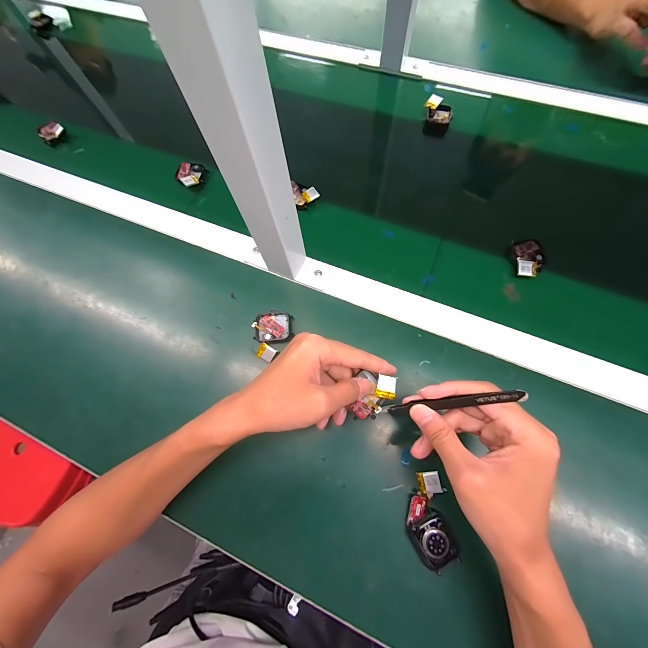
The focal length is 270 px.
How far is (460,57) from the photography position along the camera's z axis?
20.02 inches

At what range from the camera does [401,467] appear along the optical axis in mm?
290

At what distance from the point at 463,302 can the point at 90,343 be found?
48.4 centimetres

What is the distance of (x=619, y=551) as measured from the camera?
0.259 metres

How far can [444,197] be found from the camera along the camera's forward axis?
1036mm

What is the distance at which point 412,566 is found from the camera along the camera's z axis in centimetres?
26.5

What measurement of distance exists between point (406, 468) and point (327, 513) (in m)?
0.095

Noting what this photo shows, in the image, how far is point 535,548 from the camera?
18.3 centimetres

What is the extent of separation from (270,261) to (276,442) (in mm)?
214

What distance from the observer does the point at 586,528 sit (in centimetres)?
26.5

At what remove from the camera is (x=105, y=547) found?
0.243 meters

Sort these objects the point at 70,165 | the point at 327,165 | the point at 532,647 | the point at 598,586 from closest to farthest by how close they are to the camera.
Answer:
the point at 532,647
the point at 598,586
the point at 70,165
the point at 327,165

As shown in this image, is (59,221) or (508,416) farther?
(59,221)

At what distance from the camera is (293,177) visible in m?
0.832

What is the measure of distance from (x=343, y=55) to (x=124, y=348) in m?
0.606

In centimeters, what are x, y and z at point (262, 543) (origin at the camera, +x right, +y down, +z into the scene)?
(-6.4, 22.9, 28.6)

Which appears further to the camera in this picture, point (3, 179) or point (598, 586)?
point (3, 179)

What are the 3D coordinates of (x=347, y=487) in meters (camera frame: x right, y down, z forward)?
(0.025, 0.171, 0.286)

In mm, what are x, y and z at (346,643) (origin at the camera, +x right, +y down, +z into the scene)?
(29, 402, 344)

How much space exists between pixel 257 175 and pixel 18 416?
1.340ft

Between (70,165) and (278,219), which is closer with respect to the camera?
(278,219)

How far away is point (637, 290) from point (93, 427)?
1.444m

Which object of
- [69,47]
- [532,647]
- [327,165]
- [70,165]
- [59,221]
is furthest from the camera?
[69,47]
